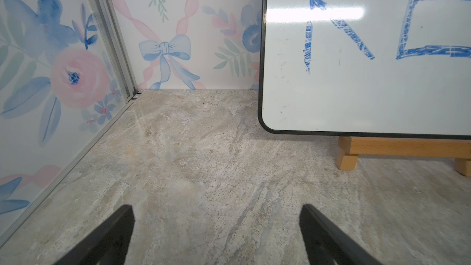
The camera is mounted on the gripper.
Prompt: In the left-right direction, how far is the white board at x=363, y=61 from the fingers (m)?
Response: Right: 0.183 meters

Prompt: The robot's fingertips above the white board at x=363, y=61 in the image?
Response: No

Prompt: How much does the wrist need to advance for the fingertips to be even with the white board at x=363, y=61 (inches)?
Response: Approx. 6.2 inches

